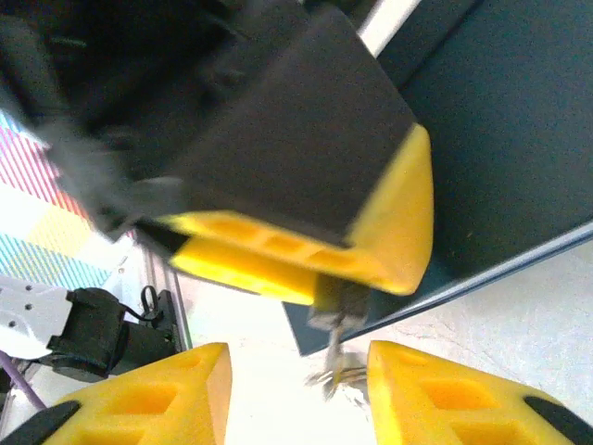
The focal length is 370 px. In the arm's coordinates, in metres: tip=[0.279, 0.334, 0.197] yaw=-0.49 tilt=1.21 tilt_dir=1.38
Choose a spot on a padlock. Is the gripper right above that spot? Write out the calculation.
Padlock: pixel (342, 300)
Spot straight below the gripper: (499, 434)
Offset right in the image ≈ 0.015 m, after correcting for the viewing angle (in raw pixels, the point is left of the landing spot)
Offset up in the image ≈ 0.012 m
Image right, in the arm's axes = (cos(yaw), sin(yaw)) = (cos(-0.49), sin(-0.49)) = (0.882, -0.471)
Image up, in the arm's axes = (-sin(yaw), cos(yaw)) = (0.471, 0.882)
Move = offset right · image right + offset up · image up = 0.015 · (0.882, -0.471) + 0.012 · (0.471, 0.882) = (0.019, 0.004) m
Target = tip + move = (0.279, 0.334) + (0.019, 0.004) = (0.298, 0.338) m
Distance to move = √(0.019² + 0.004²) = 0.019 m
Lined up (within 0.02 m)? 0.019 < 0.02, so yes
